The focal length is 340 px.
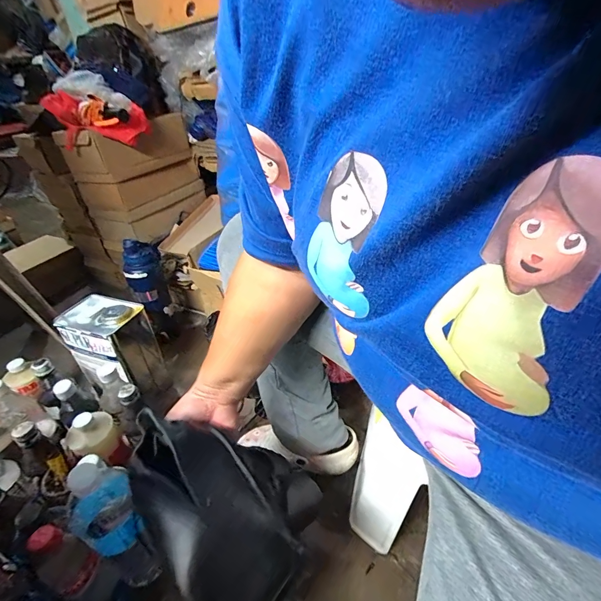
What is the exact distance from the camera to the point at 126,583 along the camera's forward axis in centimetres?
50.0

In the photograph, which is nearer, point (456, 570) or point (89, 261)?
point (456, 570)

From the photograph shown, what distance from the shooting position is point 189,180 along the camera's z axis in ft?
3.76

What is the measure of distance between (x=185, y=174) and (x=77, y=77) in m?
0.35

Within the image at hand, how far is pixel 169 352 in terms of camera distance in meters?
0.98

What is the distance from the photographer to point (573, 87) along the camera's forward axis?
0.330 feet

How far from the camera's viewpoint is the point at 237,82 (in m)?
0.20

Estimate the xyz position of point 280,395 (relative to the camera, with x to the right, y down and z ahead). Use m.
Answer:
(-0.033, 0.157, 0.571)

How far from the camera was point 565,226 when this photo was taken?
0.343 ft

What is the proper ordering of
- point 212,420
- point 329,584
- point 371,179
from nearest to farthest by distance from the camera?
point 371,179, point 212,420, point 329,584

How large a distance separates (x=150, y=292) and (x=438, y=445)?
0.82m

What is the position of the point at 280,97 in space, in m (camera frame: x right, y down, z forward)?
(-0.011, -0.108, 0.183)

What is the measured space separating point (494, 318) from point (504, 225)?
0.112ft

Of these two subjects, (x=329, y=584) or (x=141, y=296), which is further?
(x=141, y=296)

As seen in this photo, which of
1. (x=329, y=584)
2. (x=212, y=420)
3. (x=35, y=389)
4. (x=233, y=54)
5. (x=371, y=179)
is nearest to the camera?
(x=371, y=179)

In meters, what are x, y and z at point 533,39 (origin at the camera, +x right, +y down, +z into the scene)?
(0.071, -0.080, 0.105)

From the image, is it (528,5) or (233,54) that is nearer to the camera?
(528,5)

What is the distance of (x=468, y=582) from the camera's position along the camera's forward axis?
0.19m

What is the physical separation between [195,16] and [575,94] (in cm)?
102.4

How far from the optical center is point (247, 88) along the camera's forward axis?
0.19 meters

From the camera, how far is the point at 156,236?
3.473ft

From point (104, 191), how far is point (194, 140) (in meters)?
0.37

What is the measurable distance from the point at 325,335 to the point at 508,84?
339 mm
